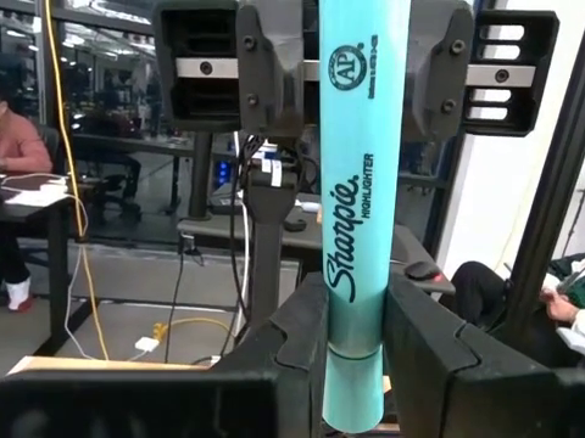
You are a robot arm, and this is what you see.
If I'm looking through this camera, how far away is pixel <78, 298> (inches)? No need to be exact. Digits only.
91
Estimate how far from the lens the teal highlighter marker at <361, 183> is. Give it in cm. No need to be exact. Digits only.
8
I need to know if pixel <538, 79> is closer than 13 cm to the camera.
no
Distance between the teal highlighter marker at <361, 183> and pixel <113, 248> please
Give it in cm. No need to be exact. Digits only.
340
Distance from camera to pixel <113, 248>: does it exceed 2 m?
yes
